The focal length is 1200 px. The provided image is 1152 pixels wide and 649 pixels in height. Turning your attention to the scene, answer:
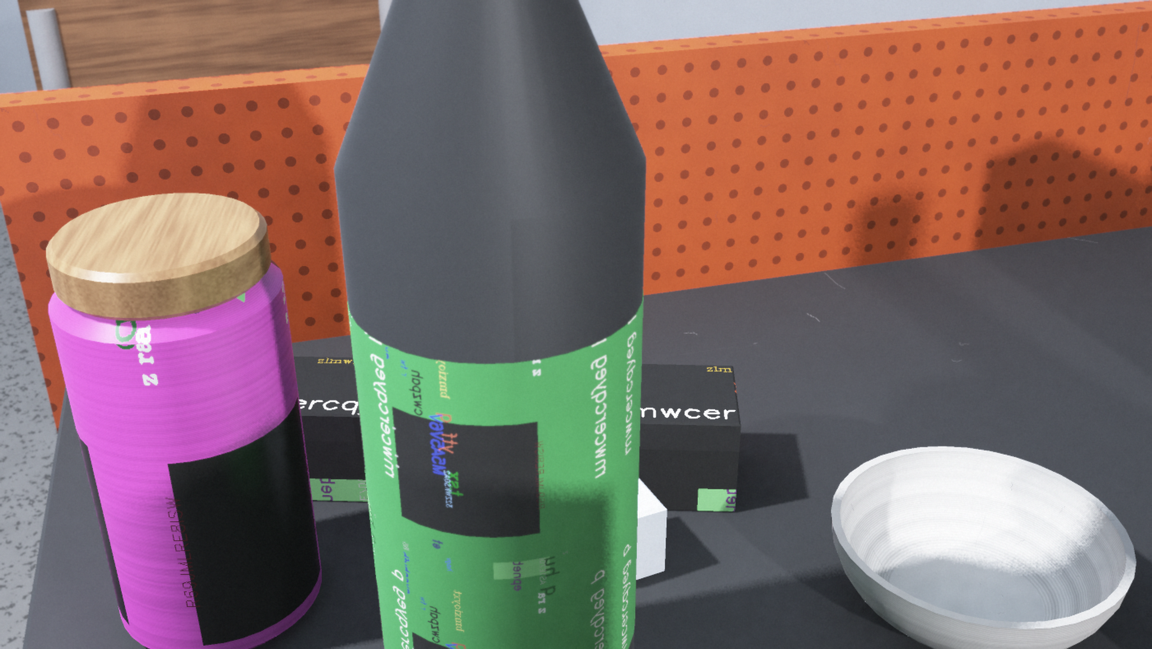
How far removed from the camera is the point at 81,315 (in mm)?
347

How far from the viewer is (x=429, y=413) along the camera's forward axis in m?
0.288

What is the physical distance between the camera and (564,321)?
27.8 centimetres

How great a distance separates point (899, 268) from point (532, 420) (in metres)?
0.430

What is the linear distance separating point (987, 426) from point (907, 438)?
3.9 centimetres

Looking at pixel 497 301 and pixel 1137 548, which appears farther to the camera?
pixel 1137 548

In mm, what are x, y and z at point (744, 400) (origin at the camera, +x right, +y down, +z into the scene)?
(77, 35, 548)

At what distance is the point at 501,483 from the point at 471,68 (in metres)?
0.100

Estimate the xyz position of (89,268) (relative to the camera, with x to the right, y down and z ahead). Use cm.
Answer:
(-13.7, -1.6, 33.9)

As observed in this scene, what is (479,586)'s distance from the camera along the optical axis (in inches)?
12.19

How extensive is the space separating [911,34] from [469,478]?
16.57 inches

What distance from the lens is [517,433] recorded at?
0.288 metres

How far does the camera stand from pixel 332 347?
0.592 m

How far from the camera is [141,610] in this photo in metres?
0.392

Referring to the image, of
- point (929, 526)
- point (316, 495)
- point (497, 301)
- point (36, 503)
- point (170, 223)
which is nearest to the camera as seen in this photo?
point (497, 301)

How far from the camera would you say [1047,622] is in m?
0.369

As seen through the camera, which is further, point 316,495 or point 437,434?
point 316,495
